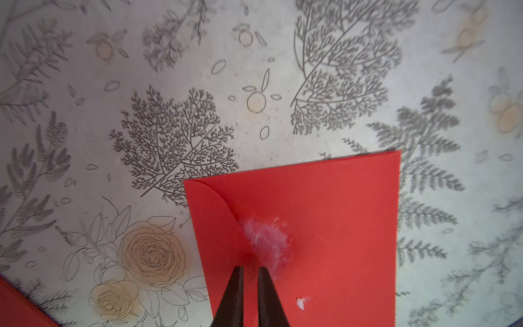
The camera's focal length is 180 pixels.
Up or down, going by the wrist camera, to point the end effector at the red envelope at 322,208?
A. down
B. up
B

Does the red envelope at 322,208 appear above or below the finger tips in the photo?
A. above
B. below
A

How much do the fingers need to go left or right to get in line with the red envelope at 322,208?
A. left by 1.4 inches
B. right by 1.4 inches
B

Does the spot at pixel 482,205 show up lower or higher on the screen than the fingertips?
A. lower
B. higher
B

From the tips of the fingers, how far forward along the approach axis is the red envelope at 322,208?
0.5 inches

